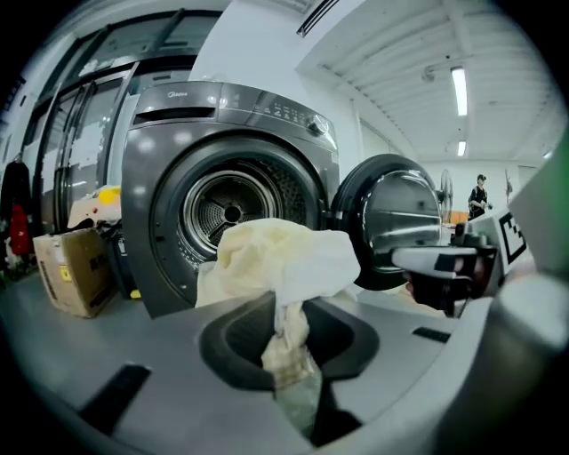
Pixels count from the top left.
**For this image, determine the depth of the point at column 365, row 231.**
32.8cm.

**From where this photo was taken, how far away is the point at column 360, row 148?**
181.2cm.

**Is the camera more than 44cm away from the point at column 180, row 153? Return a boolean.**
False

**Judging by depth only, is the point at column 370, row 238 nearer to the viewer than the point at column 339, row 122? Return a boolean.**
True

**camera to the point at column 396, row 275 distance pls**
37.0cm.

